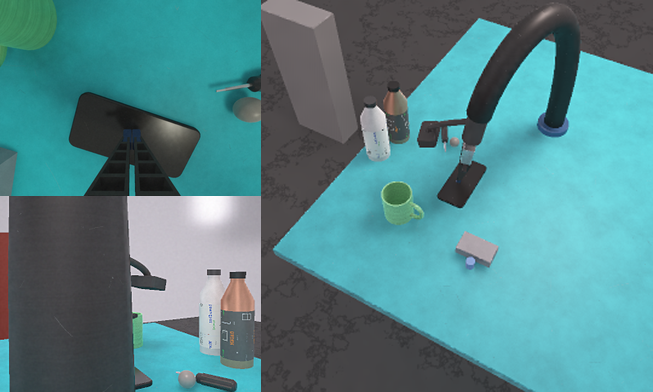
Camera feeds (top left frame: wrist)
Could you check which is nearer to the camera, the ball near x=247, y=109 or pixel x=226, y=109?
the ball near x=247, y=109
Depth estimate for pixel x=246, y=30, please.
approximately 5.3 inches
How far do you reckon pixel x=213, y=26 is from pixel x=226, y=109?
approximately 3.8 inches
